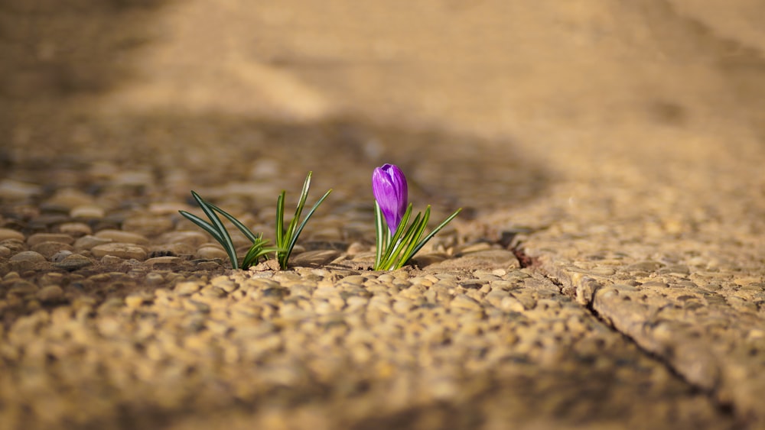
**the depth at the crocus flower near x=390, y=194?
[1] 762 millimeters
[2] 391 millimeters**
2

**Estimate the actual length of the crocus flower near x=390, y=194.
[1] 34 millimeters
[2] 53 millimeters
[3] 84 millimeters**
1

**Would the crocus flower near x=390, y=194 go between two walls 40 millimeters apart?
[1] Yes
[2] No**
1

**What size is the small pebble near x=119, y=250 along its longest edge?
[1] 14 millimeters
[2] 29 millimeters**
2

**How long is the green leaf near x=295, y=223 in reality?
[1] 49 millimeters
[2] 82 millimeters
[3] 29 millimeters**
1

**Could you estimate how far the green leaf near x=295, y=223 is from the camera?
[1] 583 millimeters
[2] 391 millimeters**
2

